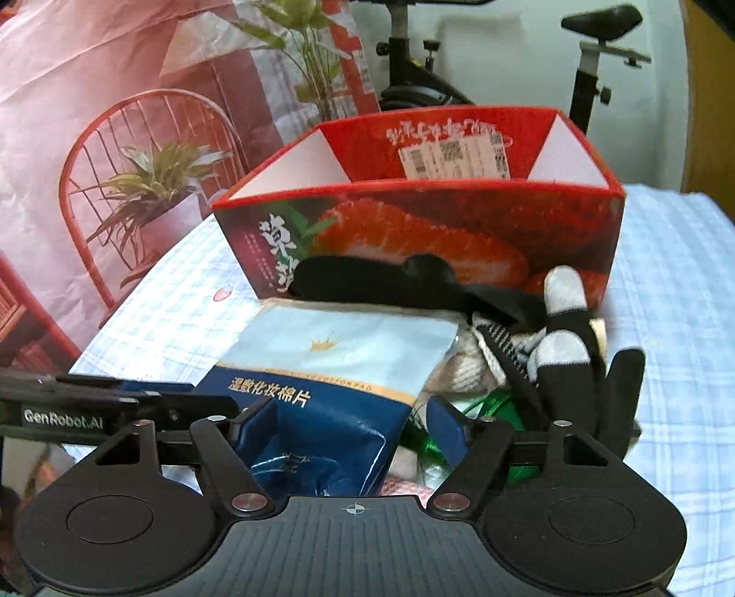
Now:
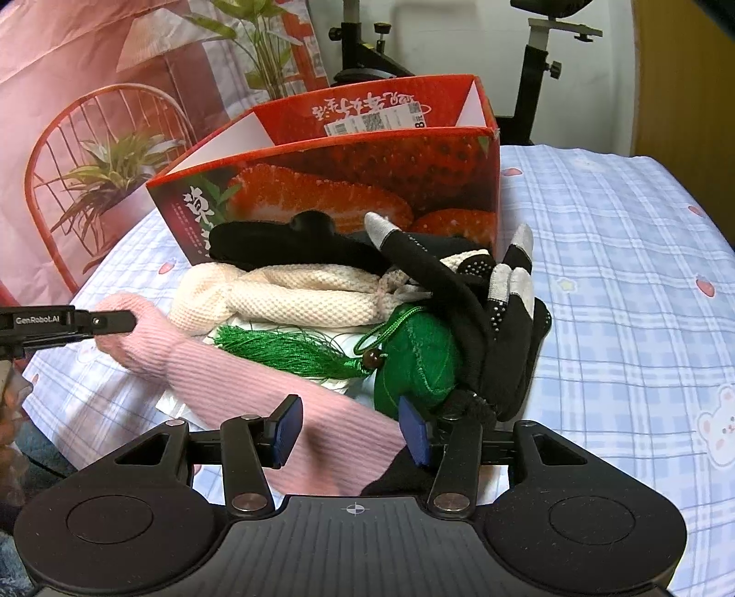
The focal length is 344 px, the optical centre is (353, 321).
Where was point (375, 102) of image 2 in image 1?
[455, 130]
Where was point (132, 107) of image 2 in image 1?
[177, 115]
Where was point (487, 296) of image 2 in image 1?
moved
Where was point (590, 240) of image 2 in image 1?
[668, 292]
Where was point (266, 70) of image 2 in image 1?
[315, 84]
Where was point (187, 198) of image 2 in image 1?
[264, 226]
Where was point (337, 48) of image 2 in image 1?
[383, 63]
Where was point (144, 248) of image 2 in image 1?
[192, 268]
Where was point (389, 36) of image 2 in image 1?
[438, 53]
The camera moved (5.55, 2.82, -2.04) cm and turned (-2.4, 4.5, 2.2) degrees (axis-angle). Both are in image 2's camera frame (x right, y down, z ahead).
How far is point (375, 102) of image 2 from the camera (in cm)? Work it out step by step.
In image 1: (455, 130)
Lens distortion: too large to triangulate
Depth by eye ≈ 35.8 cm
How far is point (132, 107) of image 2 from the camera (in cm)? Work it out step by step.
In image 1: (177, 115)
Lens distortion: too large to triangulate
Depth by eye ≈ 49.7 cm
